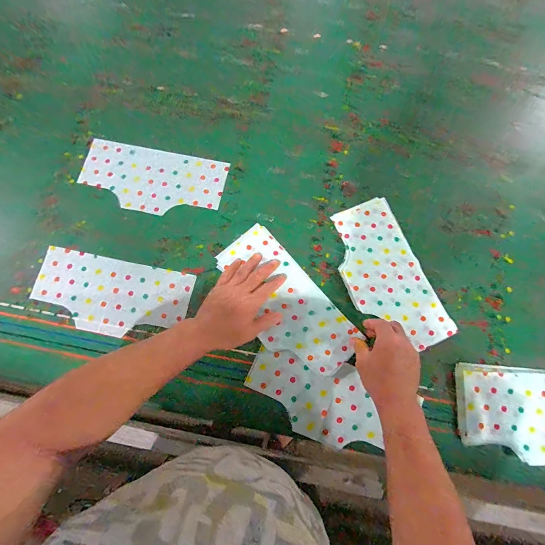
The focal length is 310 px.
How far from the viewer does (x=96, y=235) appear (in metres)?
0.61

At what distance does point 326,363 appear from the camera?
512mm

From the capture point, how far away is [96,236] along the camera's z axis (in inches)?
24.05

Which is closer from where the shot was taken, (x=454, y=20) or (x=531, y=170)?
(x=531, y=170)

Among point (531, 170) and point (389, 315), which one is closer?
point (389, 315)

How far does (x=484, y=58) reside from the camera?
69.8 cm

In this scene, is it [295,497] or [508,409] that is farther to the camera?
[508,409]

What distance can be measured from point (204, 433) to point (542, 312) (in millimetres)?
629

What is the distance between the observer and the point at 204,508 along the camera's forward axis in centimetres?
29.2

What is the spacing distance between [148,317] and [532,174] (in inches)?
31.63

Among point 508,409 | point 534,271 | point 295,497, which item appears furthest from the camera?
point 534,271

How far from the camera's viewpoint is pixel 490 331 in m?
0.53

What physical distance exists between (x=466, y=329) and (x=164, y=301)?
0.55m

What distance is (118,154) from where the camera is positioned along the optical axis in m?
0.67

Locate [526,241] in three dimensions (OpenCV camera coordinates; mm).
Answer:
(494, -58, 586)

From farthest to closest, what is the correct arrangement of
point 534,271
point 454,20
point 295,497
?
1. point 454,20
2. point 534,271
3. point 295,497

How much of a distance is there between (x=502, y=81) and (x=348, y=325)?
651 millimetres

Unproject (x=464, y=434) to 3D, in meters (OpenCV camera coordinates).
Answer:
(0.315, 0.267, 0.473)

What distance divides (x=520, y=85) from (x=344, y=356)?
2.324 ft

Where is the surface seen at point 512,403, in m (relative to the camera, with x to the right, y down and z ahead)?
(0.401, 0.219, 0.481)

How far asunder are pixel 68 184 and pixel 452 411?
83.4 centimetres

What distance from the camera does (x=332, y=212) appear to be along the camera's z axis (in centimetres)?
60.8

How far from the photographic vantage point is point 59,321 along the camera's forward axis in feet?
1.87
